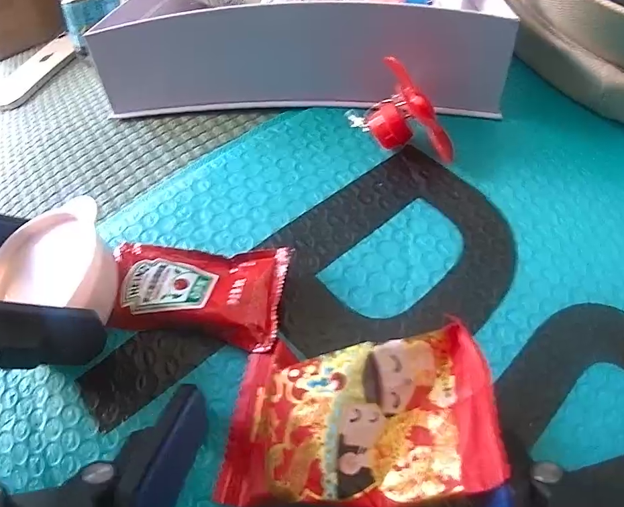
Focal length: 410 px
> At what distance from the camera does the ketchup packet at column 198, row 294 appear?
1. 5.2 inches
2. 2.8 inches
1. 5.2 inches
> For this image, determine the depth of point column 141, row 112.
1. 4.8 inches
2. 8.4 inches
2. 8.4 inches
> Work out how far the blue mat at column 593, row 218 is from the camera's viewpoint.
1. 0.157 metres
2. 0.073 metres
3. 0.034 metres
1. 0.157 metres
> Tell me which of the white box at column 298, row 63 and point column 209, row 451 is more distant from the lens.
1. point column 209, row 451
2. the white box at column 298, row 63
2. the white box at column 298, row 63
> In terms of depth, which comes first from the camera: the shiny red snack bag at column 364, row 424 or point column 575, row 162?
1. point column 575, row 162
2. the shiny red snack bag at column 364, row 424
2. the shiny red snack bag at column 364, row 424
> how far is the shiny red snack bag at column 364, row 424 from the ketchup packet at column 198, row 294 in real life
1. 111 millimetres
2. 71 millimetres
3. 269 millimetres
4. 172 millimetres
2. 71 millimetres
